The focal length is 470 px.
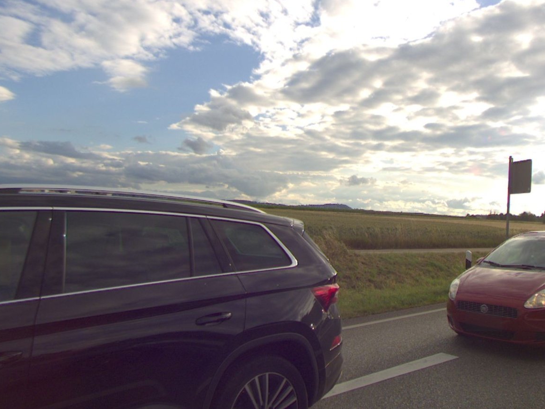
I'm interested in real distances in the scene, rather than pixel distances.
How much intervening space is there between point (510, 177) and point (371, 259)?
511cm

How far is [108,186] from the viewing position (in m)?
2.64

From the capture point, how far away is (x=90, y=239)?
226 centimetres

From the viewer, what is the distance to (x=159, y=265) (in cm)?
263

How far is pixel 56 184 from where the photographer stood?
8.32ft

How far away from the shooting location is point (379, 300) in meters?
9.17

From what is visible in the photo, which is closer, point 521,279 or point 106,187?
point 106,187

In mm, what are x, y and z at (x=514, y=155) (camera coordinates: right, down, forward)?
(7748, -1510, 14648)

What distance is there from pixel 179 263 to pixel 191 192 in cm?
42

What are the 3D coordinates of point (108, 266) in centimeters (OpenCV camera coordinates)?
(-85, 31, 246)

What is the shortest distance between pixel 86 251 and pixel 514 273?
5.21 m

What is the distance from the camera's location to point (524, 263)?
5.97m

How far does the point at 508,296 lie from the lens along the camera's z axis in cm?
528

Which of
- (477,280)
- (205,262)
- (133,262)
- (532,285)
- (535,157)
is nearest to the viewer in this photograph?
(133,262)

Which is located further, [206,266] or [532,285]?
[532,285]

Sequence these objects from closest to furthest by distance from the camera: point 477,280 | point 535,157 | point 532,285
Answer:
point 532,285 → point 477,280 → point 535,157

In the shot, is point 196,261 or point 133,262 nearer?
point 133,262

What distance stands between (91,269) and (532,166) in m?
14.7

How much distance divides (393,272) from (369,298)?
5306mm

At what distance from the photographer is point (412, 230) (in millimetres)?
24838

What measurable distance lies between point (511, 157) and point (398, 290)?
6793 mm

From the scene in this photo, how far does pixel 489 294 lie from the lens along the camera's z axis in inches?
214

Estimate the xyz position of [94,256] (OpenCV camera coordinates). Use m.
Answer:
(-0.87, 0.25, 2.34)
